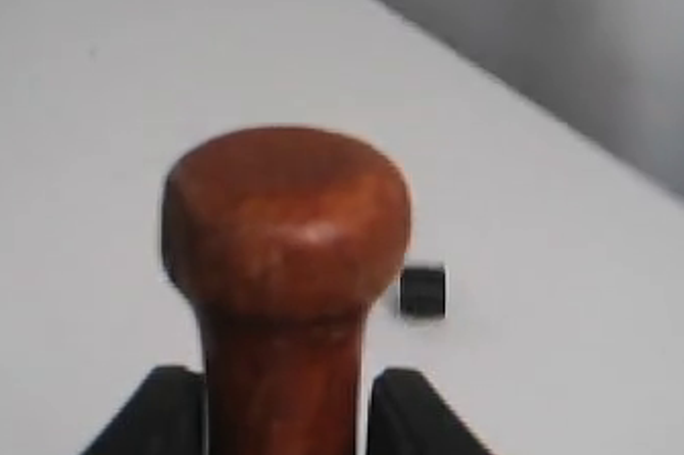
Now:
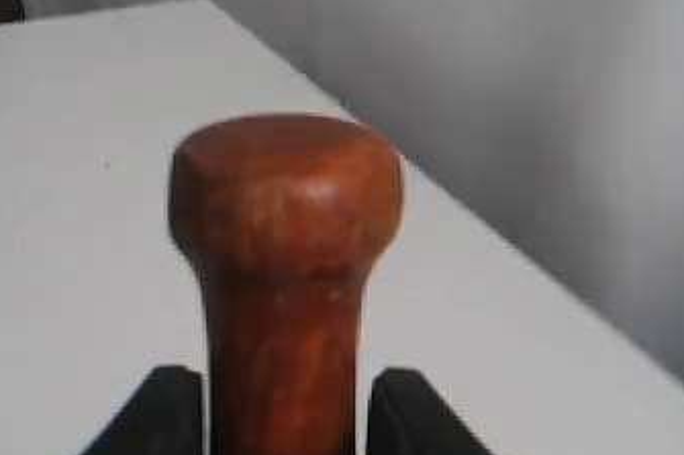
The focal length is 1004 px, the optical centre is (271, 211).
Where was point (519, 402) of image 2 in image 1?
[538, 250]
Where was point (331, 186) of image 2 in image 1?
moved
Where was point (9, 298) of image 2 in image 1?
out of view
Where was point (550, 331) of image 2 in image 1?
[570, 177]
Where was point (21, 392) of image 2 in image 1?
[10, 277]
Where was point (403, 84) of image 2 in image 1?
out of view
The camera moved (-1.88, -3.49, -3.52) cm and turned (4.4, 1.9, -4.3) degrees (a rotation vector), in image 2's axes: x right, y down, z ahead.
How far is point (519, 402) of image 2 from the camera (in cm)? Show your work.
Same point in image 1: (538, 250)
Lens distortion: small
With the camera's turn undone = (538, 250) rotated by (-4.4, -1.9, 4.3) degrees = (498, 346)
Parallax in y = 346 - 402 = -56 px
Pixels from centre = 346 - 211 = 135 px
Depth = (focal length * move down - pixels from centre * move ahead) / parallax = (1004 * (-3.49) - 135 * (-3.52)) / (-56) = (-3503.96 - (-475.2)) / (-56) = -3028.76 / (-56) = 54.1 cm
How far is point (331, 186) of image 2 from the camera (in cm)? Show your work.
Same point in image 1: it moved, so can't triangulate
Depth ≈ 10.1 cm
